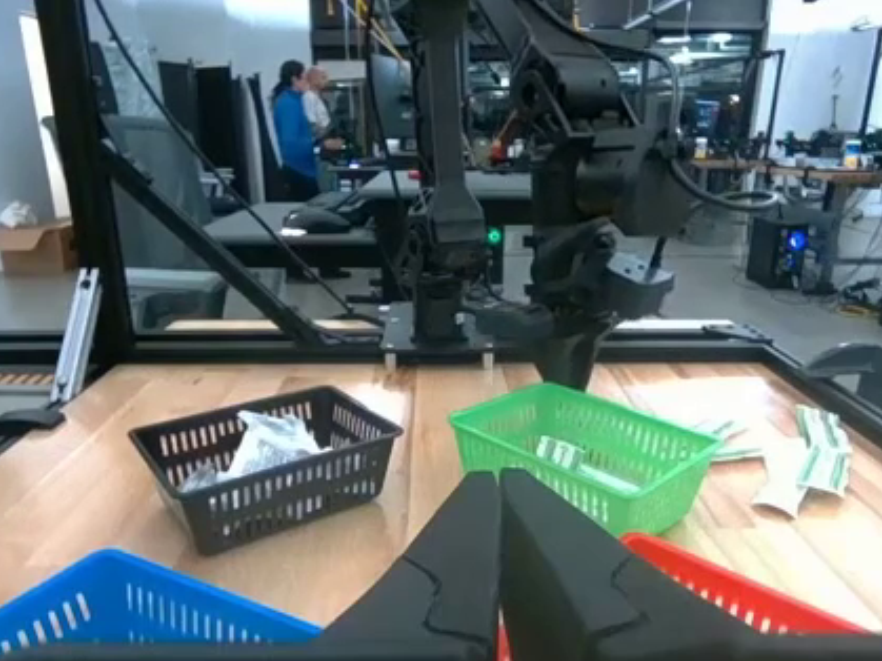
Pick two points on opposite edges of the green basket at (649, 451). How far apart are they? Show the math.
Actual span ≈ 17.0 cm
Edge pixels: (451, 414), (695, 496)
Span in pixels = √((695 - 451)² + (496 - 414)²) = 257 px
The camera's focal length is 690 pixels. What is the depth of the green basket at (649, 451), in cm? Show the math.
Depth = focal length · actual span / span in pixels = 690 · 17.0 / 257 = 45.6 cm
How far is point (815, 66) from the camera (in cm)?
364.4
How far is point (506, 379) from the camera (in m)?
0.728
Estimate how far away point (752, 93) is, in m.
3.799
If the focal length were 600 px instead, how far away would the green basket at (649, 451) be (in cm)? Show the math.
Depth = focal length · actual span / span in pixels = 600 · 17.0 / 257 = 39.7 cm
